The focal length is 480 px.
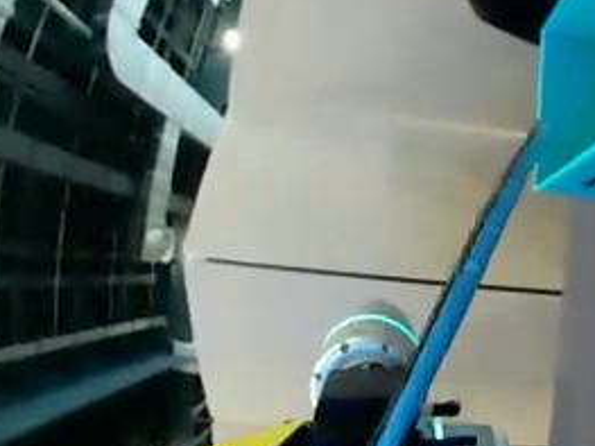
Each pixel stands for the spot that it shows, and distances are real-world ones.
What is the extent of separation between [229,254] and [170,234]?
535.6cm

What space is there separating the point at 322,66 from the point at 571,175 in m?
1.477

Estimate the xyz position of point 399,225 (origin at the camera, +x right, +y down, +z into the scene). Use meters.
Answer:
(0.367, 0.008, 1.693)

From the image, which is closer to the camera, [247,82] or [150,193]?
[247,82]

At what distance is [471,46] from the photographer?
171.9 centimetres

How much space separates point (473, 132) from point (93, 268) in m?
5.573

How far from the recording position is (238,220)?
179.6cm

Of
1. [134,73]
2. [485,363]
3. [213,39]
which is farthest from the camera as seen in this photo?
[213,39]

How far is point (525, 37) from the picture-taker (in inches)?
53.68

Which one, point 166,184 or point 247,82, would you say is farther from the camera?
point 166,184

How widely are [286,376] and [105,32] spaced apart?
4.897 m

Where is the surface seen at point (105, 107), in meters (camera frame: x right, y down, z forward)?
(-2.587, -1.434, 5.695)

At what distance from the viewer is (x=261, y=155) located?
1874mm

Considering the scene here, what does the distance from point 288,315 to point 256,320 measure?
0.429 feet

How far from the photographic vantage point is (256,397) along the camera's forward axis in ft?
6.326

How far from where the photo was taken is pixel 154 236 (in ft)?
22.550

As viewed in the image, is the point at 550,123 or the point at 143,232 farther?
the point at 143,232

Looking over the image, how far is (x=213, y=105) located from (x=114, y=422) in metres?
4.559

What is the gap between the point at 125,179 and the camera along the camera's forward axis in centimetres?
632.4

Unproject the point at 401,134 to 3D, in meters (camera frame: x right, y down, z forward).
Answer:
(0.391, -0.342, 1.795)

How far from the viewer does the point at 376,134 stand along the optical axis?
181.4 centimetres

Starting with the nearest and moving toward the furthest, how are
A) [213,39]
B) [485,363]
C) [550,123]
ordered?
1. [550,123]
2. [485,363]
3. [213,39]

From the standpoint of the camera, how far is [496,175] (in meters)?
1.692
